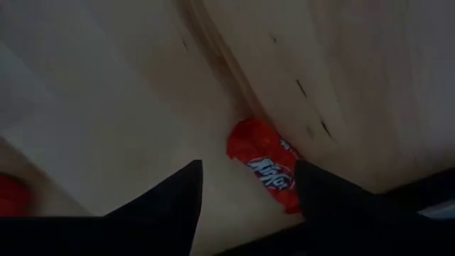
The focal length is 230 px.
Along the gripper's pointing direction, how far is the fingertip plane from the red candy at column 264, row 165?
Still 0.025 meters.

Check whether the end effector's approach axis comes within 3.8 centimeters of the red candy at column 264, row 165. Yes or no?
Yes.

